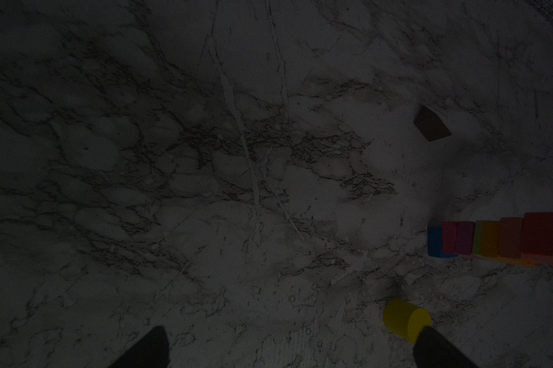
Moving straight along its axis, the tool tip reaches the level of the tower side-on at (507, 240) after 0.101 metres.
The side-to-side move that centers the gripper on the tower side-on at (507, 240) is 0.172 metres to the right.
